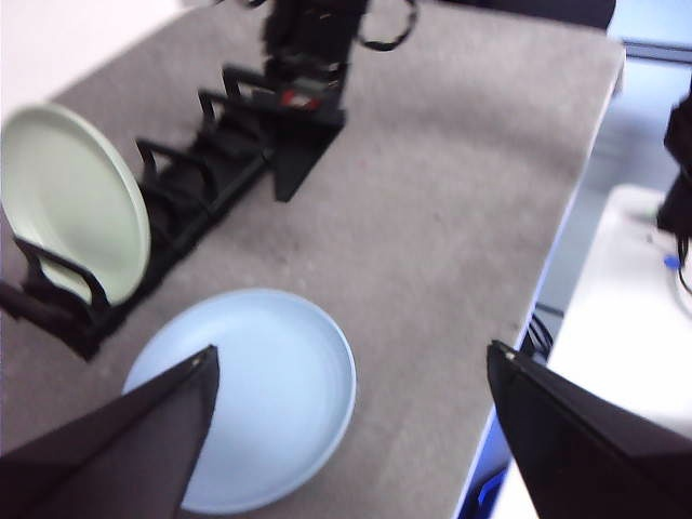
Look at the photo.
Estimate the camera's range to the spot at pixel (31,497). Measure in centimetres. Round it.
Looks like 7 centimetres.
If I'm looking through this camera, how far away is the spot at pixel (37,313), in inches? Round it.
I'd say 18 inches.
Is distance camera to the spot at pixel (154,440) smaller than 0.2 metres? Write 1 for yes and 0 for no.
1
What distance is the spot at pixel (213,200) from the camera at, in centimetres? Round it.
Its depth is about 57 centimetres.
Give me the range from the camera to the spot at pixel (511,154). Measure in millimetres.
About 625 millimetres from the camera.
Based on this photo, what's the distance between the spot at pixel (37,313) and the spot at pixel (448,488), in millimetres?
Approximately 403 millimetres.
